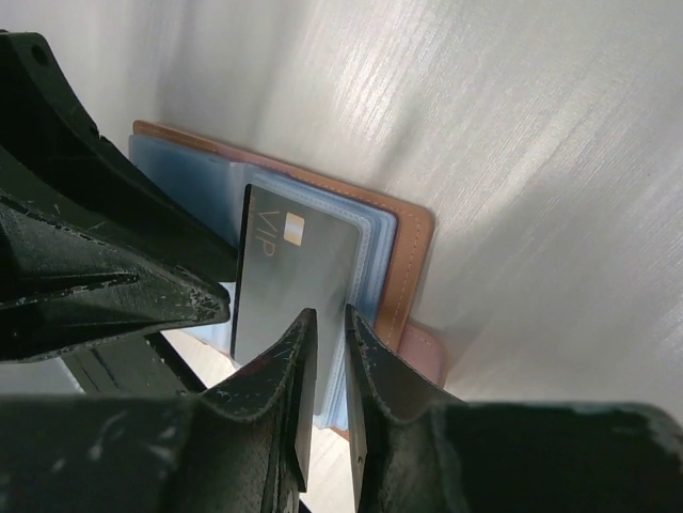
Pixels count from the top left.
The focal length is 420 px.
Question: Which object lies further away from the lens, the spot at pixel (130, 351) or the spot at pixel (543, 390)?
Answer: spot at pixel (130, 351)

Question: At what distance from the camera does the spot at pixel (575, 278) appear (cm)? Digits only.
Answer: 11.4

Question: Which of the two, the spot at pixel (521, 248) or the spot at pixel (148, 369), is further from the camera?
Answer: spot at pixel (148, 369)

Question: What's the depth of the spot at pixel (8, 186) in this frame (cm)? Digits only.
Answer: 12.3

